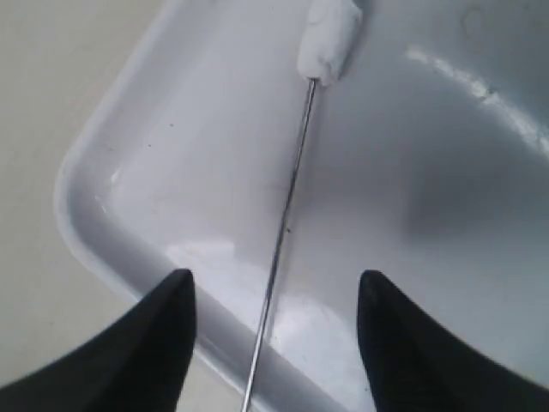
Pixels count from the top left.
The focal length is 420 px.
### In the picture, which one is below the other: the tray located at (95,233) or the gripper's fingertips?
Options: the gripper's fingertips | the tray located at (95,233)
the gripper's fingertips

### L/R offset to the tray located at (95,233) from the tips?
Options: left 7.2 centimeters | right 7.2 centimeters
left 7.2 centimeters

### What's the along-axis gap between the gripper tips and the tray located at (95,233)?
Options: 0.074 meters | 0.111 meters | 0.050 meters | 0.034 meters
0.050 meters

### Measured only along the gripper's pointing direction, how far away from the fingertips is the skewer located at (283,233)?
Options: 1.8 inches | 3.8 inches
1.8 inches

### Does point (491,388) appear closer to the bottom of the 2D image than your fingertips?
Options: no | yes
yes

